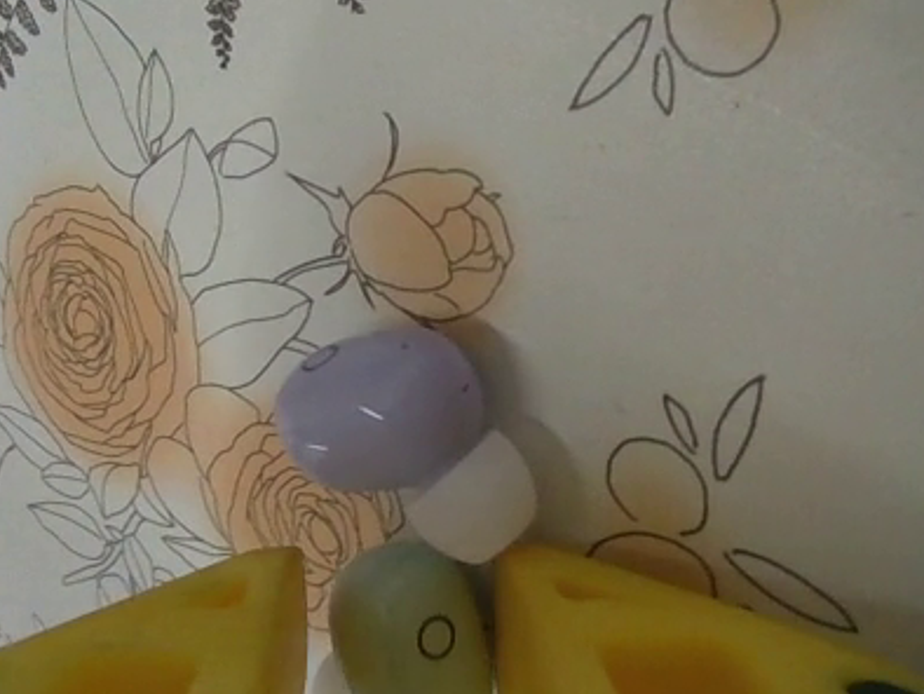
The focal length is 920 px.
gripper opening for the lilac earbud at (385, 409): 1.5 cm
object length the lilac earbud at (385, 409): 2.6 cm
